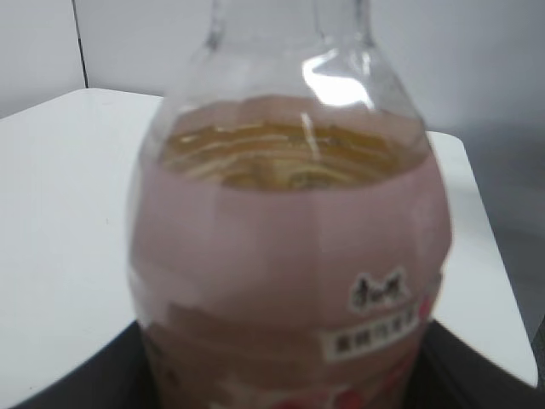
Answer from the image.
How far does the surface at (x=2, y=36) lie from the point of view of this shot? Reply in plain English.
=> The surface at (x=2, y=36) has a depth from the camera of 19.1 in.
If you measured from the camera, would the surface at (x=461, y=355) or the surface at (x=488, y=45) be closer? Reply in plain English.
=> Of the surface at (x=461, y=355) and the surface at (x=488, y=45), the shallower in depth is the surface at (x=461, y=355).
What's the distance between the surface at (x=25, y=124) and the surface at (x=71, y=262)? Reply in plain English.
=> The direct distance between the surface at (x=25, y=124) and the surface at (x=71, y=262) works out to 9.6 in.
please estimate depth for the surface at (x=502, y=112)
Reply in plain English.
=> In camera coordinates, the surface at (x=502, y=112) has a depth of 17.9 in.
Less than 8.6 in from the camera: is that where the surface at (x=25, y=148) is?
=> no
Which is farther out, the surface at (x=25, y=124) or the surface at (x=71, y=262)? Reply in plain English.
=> Of the surface at (x=25, y=124) and the surface at (x=71, y=262), the one sitting further away is the surface at (x=25, y=124).
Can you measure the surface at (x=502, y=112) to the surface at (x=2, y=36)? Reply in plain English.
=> The straight-line distance between the surface at (x=502, y=112) and the surface at (x=2, y=36) is 22.4 in.
